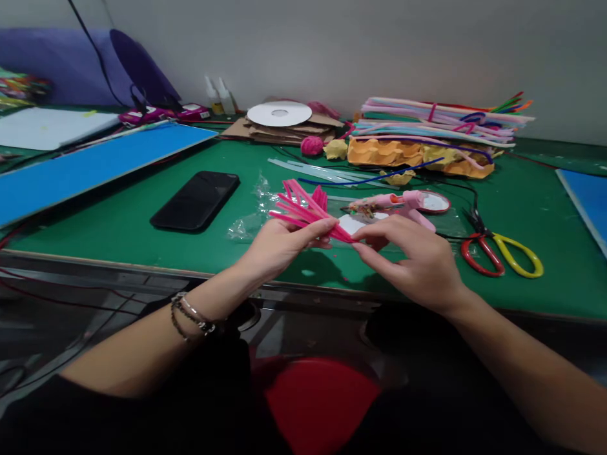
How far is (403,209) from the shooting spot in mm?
271

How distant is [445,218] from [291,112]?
0.453 metres

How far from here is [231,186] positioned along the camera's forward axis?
0.363m

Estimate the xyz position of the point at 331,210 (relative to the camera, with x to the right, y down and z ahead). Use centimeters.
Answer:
(4.9, -3.9, 34.5)

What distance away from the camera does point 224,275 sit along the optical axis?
0.194 metres

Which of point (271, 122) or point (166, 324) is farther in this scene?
point (271, 122)

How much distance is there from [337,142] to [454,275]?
0.389 m

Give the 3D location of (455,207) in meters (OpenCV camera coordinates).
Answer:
(0.274, -0.047, 0.356)

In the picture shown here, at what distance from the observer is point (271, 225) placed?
211 millimetres

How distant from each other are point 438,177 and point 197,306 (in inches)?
19.28

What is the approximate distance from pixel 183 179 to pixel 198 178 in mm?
27

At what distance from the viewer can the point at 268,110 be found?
0.483 meters

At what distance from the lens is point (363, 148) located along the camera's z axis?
1.361 ft

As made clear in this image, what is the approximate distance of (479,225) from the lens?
0.320m

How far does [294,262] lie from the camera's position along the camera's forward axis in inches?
11.14

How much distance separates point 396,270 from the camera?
0.556ft

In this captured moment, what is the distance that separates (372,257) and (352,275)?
0.094 meters

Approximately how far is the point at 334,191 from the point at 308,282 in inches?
8.98

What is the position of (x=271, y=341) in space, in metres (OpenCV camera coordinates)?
(-0.121, 0.588, 0.807)
